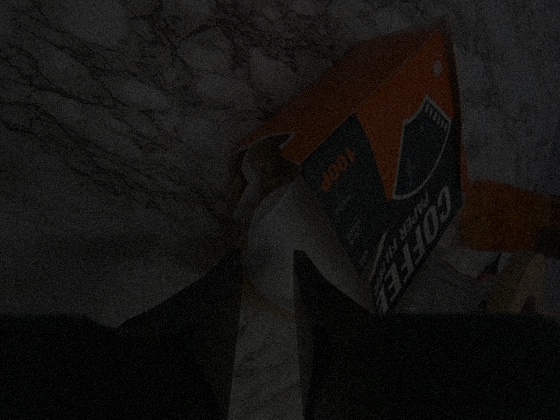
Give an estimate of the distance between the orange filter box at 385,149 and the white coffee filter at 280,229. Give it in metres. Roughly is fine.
0.07 m

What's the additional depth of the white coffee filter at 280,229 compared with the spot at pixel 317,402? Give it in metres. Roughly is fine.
0.08 m

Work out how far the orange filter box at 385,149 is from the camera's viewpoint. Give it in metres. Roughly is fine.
0.17 m

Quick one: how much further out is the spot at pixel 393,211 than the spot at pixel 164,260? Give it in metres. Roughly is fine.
0.03 m

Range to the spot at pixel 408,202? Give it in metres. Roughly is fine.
0.20 m

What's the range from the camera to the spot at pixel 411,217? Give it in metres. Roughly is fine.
0.21 m

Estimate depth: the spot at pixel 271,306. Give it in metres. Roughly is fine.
0.18 m

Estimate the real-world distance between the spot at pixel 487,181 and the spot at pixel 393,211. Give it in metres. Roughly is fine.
0.29 m

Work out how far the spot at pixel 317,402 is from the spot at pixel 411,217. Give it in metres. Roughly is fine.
0.16 m

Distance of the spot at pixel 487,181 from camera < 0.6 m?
yep

